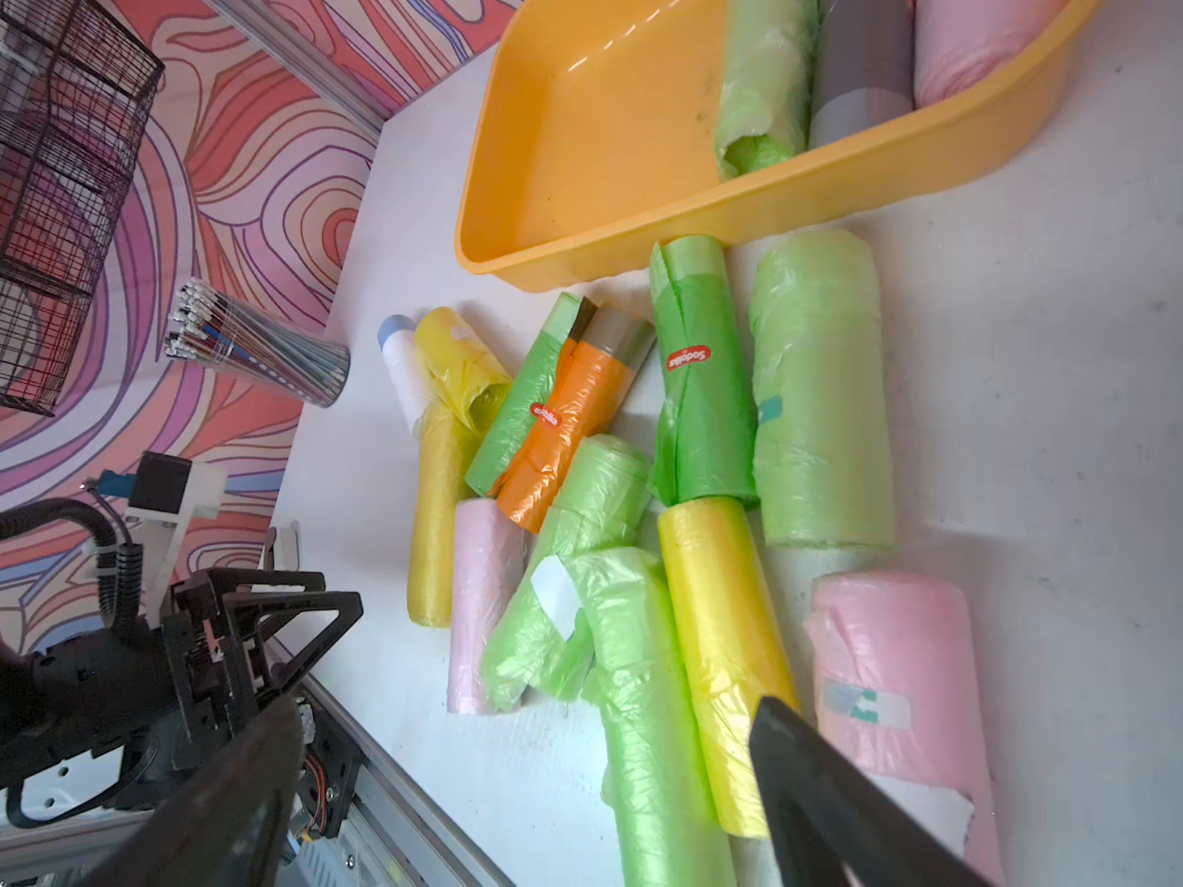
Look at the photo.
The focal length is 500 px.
Operator: In a 1x2 grid whose cells are indexed by increasing x, which cell contains the pink roll at 887,622, column 1 or column 0?
Robot: column 1
Operator: Ignoring the half of the frame that the green roll at 818,378 is in, which half remains to look at, left or right?
Robot: left
Operator: A vertical line starts at the photo's centre and slides sideways. To reach a side edge without ever crossing the pink roll at 887,622, which way should it slide, left or right?
Robot: left
